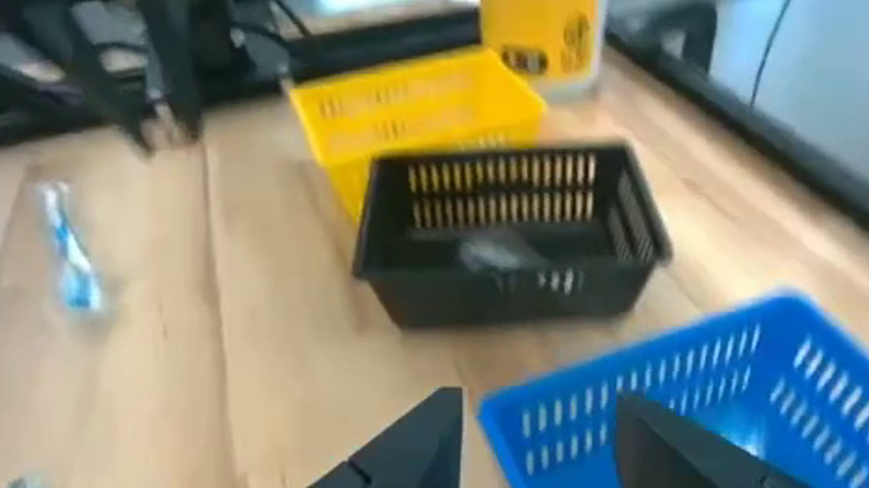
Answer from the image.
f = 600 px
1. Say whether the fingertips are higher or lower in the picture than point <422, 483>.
Higher.
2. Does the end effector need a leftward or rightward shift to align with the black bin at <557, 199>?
right
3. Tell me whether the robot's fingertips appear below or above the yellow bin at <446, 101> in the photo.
Below.
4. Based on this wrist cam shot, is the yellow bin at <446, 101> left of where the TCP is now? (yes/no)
Yes.
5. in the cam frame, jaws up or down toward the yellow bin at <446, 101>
up
